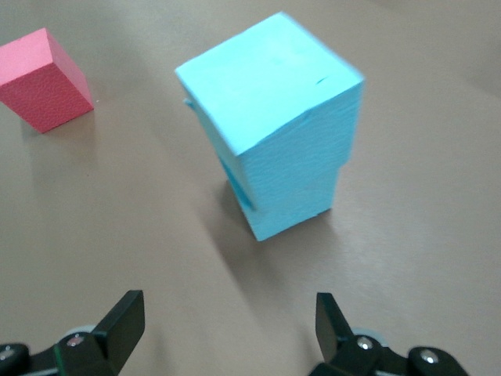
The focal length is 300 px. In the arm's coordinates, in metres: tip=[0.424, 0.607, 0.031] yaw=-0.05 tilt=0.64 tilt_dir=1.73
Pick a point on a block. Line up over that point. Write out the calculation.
Block: at (44, 88)
Going straight down, the gripper lands at: (245, 309)
Gap right in the image ~ -0.178 m
Gap up in the image ~ 0.188 m
Image right, in the arm's axes = (cos(yaw), sin(yaw)) = (cos(-0.05), sin(-0.05)) = (0.999, -0.050)
Image up, in the arm's axes = (-sin(yaw), cos(yaw)) = (0.050, 0.999)
Move = gap right * image right + gap up * image up = -0.178 * (0.999, -0.050) + 0.188 * (0.050, 0.999) = (-0.168, 0.197) m
Target = tip + move = (0.424, 0.607) + (-0.168, 0.197) = (0.256, 0.804) m
Distance to move = sqrt((-0.168)**2 + 0.197**2) = 0.259 m
Lined up to begin with (within 0.02 m)? 0.259 >= 0.02, so no
